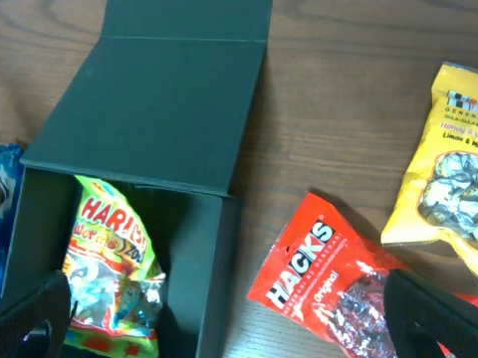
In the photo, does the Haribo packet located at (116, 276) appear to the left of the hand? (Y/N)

Y

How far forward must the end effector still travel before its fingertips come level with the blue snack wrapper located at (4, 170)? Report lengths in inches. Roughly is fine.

10

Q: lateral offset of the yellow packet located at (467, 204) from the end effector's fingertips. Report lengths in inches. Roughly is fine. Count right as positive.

8

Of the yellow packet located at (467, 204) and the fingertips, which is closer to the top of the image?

the yellow packet located at (467, 204)

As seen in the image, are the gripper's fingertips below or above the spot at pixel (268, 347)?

above

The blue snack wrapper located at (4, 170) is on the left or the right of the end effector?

left

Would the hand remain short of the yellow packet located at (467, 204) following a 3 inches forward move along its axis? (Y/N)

Y

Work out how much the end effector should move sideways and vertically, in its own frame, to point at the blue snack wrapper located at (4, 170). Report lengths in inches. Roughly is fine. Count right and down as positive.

(-10, 3)

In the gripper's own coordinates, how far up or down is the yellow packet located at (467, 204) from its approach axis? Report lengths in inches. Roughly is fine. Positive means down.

2

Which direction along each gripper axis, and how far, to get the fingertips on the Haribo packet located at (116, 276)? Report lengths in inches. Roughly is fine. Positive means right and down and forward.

(-4, 6, 7)

